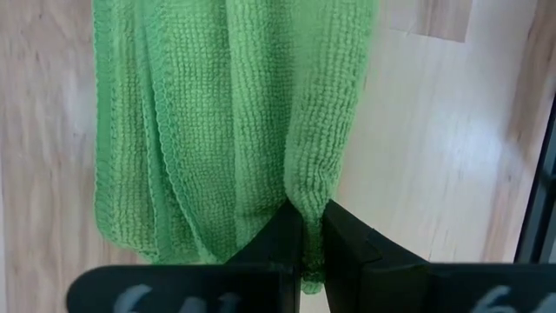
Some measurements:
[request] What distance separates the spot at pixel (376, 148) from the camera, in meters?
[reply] The camera is 0.124m from the spot at pixel (376, 148).
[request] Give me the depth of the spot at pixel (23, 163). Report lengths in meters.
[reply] 0.102m or so.
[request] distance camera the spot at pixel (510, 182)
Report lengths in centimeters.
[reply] Roughly 13.9cm.
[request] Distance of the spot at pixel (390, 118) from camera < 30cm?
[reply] Yes.
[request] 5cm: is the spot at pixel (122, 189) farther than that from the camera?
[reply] Yes.
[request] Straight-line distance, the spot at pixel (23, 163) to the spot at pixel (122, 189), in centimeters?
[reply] I'd say 3.9cm.
